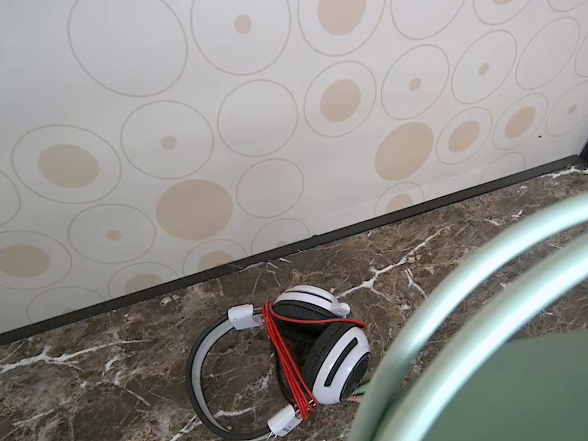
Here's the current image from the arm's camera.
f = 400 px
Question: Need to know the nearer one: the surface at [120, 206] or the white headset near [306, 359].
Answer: The white headset near [306, 359] is closer to the camera.

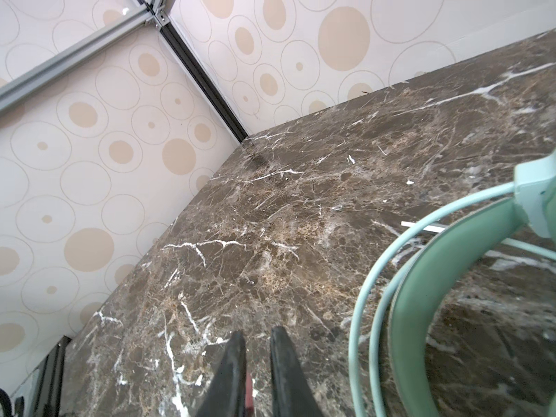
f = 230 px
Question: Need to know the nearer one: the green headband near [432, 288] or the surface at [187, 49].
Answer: The green headband near [432, 288] is closer to the camera.

